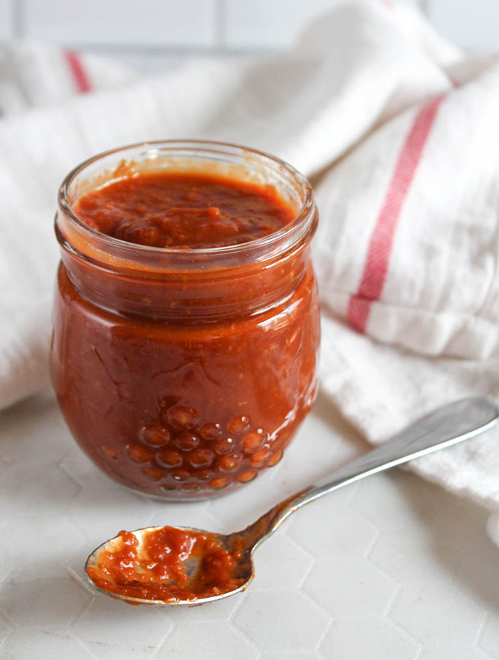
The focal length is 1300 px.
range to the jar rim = 31.8 centimeters
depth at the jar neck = 32.1 centimeters
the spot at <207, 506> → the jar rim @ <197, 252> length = 8.4 centimeters
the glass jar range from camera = 32.6 centimeters
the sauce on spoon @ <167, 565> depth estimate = 33.9 centimeters
